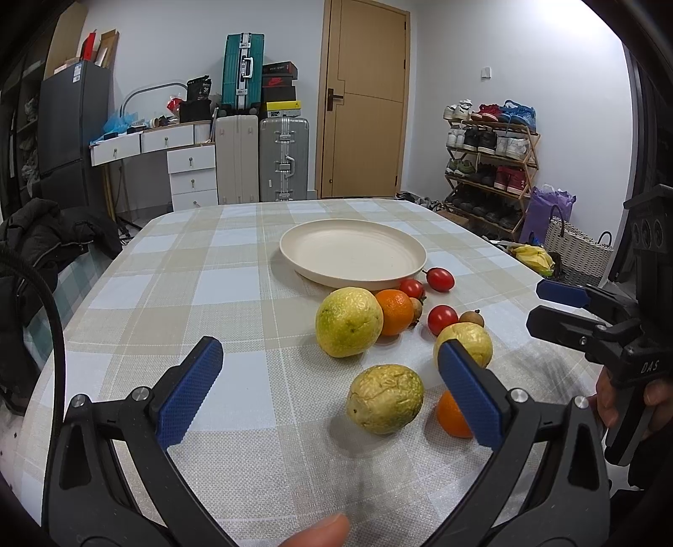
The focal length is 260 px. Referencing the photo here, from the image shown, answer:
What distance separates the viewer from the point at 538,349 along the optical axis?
0.23m

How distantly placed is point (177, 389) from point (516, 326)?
1.243ft

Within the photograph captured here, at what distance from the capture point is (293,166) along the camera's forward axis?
2.30 meters

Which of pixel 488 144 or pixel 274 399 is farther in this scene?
pixel 488 144

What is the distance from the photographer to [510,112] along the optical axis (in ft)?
4.26

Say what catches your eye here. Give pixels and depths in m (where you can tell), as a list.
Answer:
- shoe rack [490,164]: 1.706 m
- table [210,294]: 0.322 m
- cream plate [294,252]

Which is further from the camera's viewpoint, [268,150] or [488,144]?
[268,150]

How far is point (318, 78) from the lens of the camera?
7.591 feet

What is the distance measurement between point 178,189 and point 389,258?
2.27 m

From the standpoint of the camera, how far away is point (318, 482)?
0.13 metres

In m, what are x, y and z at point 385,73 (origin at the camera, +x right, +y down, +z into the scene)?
(0.673, -2.309, 2.464)

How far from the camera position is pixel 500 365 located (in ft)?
0.73

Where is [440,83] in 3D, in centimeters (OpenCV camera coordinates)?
(124.6, -203.7, 219.3)

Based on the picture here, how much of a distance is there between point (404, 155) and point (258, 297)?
10.905ft

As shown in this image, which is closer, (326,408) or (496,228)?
(326,408)

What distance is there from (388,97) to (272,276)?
10.412ft

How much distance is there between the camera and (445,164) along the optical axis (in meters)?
2.47

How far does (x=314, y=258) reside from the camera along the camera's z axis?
42.0cm
